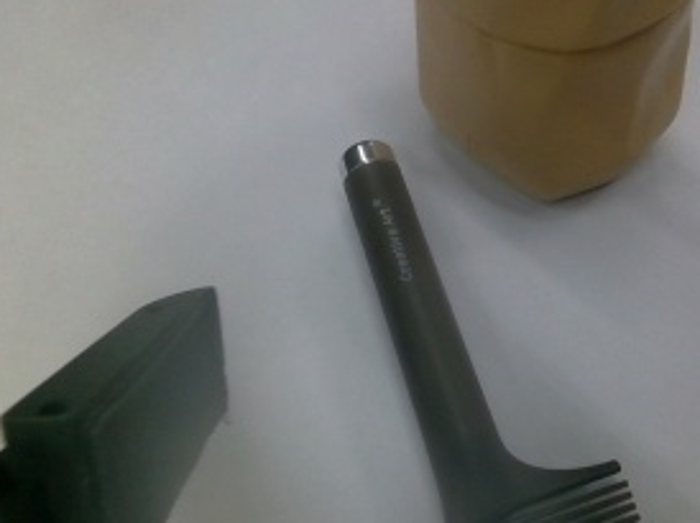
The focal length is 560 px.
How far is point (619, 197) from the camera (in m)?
0.181
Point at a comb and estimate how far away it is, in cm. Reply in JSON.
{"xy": [445, 363], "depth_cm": 14.8}
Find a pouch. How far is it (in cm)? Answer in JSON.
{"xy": [553, 75], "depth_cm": 13.8}
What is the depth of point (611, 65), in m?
0.137
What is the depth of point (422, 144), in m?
0.198
